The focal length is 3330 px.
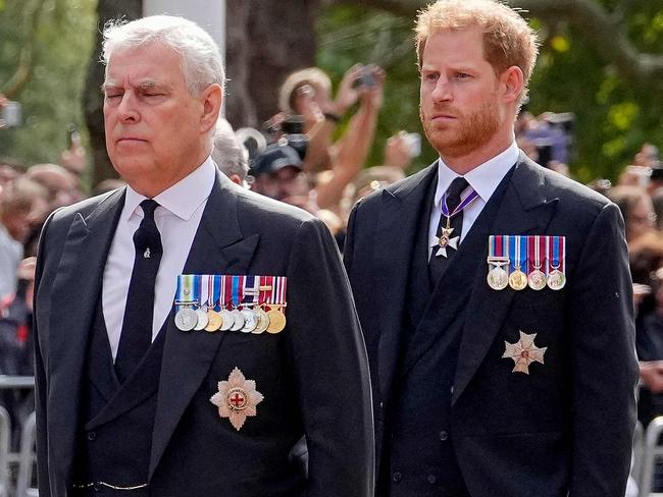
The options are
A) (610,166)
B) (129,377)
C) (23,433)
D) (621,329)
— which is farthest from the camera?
(610,166)

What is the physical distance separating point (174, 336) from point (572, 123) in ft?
39.3

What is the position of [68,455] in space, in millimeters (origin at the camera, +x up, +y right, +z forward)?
(-480, -608, 7695)

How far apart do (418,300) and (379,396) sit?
327mm

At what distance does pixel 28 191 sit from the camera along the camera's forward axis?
1795 cm

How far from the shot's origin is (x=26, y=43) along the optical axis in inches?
1332

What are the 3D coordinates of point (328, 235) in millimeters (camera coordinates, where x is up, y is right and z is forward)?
(31, -6, 7961)

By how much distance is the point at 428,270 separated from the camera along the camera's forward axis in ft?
32.2

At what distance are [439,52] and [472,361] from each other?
1.06 m

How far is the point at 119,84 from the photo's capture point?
7762mm

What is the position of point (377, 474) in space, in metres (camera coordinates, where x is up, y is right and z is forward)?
(-0.66, 0.14, 9.70)

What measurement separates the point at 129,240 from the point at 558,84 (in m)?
27.7

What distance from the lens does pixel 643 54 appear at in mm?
34750

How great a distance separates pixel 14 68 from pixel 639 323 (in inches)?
1544

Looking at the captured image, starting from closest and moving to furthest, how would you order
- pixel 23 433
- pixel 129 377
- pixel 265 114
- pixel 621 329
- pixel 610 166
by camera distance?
pixel 129 377 < pixel 621 329 < pixel 23 433 < pixel 265 114 < pixel 610 166

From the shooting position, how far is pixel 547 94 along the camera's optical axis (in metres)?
35.8

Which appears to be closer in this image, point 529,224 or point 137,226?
point 137,226

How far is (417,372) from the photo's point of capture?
9.59 metres

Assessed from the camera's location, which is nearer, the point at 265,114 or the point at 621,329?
the point at 621,329

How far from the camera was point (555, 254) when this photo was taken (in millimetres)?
9648

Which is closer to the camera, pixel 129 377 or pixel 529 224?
pixel 129 377

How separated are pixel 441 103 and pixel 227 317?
206 centimetres

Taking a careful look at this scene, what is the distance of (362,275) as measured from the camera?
10094 millimetres
